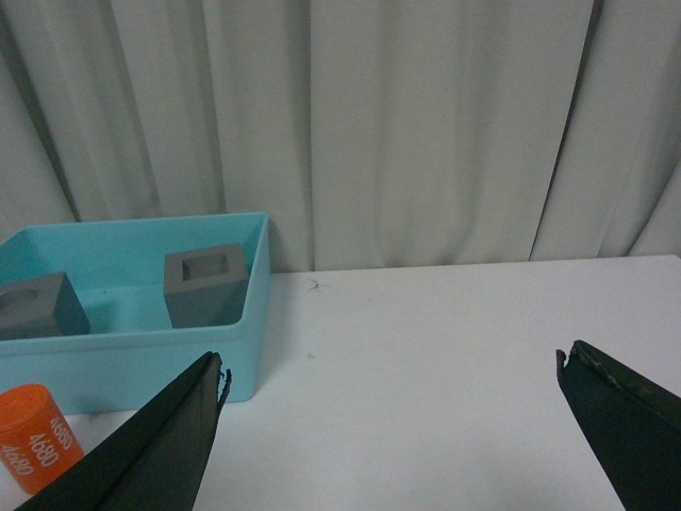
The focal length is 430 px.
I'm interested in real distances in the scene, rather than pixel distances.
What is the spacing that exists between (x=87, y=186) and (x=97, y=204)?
0.03 m

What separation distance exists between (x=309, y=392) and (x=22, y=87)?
18.76 inches

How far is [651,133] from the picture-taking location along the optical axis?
0.52 metres

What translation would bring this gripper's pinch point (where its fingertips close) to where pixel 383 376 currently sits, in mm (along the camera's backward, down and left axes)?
(-345, 99, -36)

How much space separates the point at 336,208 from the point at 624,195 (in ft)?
1.29

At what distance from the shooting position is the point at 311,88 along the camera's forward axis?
468 millimetres

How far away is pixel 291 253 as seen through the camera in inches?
23.83

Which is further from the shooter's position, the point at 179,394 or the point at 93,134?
the point at 93,134

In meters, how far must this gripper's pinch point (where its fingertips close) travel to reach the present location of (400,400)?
0.34

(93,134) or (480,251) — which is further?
(480,251)

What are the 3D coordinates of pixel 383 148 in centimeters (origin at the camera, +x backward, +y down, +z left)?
(-52.1, -13.8, -5.2)

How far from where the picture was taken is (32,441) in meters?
0.31

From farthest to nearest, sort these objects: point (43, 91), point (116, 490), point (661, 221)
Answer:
point (661, 221)
point (43, 91)
point (116, 490)

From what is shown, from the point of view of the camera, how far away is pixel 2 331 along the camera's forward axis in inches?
15.61

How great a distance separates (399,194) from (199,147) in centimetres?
25.9

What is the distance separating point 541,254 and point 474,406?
0.31 m

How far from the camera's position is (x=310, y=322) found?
1.712 ft

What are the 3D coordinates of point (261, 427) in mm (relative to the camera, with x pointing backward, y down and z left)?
(-393, 155, 75)

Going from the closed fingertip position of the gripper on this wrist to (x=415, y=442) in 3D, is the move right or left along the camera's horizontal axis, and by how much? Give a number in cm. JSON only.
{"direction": "right", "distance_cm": 5.8}

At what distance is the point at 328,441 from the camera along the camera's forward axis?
38.0 cm

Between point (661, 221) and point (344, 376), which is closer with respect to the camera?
point (344, 376)

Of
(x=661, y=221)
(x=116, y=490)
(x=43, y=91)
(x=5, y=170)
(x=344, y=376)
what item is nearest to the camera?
(x=116, y=490)

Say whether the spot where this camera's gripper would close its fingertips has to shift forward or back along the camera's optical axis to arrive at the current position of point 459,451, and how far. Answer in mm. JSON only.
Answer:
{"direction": "forward", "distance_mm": 268}

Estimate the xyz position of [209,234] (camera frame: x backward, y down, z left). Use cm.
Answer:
(-56.0, -3.4, 17.5)

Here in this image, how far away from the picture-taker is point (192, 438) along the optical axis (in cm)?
8.4

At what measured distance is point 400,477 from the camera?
0.35 metres

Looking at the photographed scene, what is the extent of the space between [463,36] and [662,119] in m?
0.28
